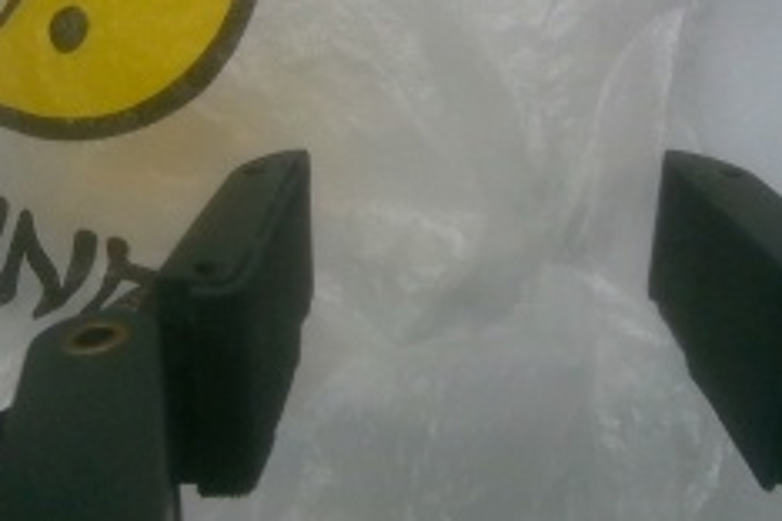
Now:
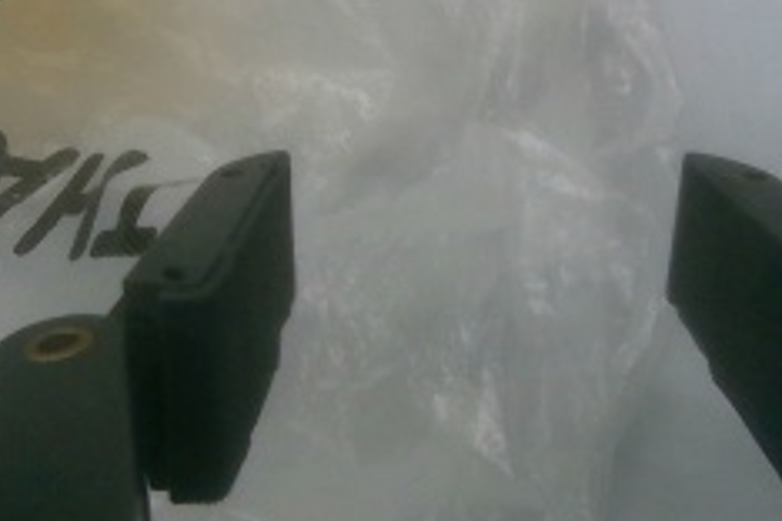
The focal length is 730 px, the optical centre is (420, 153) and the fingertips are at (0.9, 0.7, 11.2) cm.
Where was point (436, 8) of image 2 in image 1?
[522, 159]
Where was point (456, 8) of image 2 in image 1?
[540, 160]
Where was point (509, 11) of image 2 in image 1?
[587, 165]
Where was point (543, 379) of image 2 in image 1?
[619, 512]
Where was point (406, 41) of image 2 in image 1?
[495, 187]
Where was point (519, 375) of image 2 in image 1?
[599, 507]
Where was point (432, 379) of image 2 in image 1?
[523, 501]
